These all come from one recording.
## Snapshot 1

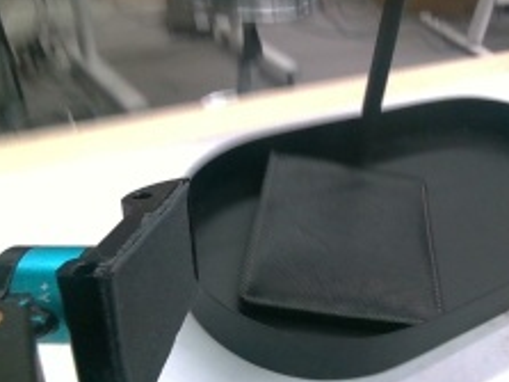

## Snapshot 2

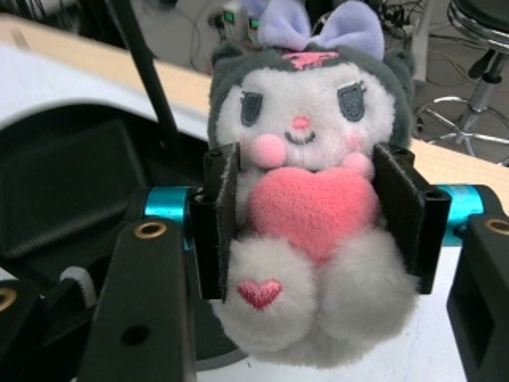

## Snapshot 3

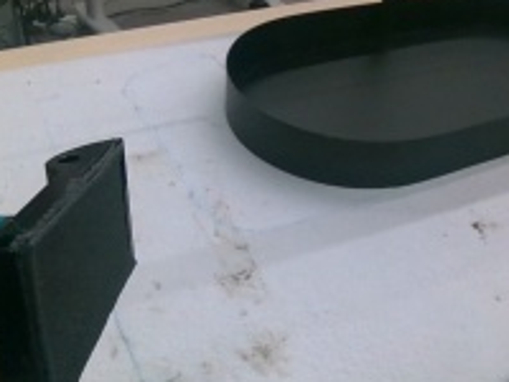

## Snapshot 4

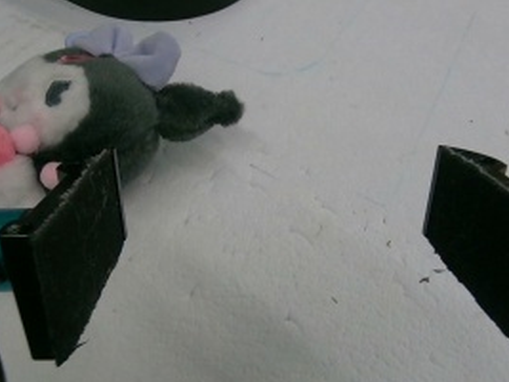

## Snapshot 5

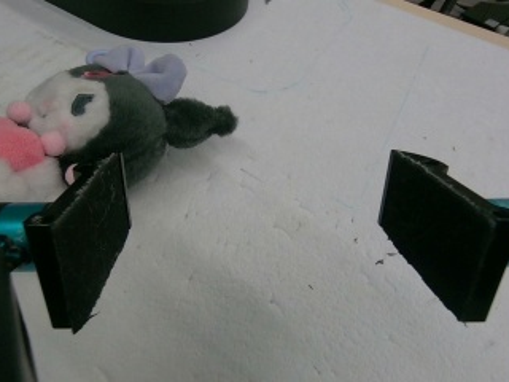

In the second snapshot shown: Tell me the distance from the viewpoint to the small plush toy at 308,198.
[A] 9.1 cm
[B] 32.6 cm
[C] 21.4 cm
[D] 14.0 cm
A
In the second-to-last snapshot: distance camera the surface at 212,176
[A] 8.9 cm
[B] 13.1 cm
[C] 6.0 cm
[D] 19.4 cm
D
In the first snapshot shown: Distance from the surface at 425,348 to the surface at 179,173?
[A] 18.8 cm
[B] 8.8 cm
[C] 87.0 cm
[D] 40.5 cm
A
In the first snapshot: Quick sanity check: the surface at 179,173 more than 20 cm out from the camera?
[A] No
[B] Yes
B
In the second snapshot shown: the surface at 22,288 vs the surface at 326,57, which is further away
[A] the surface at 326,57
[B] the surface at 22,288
A
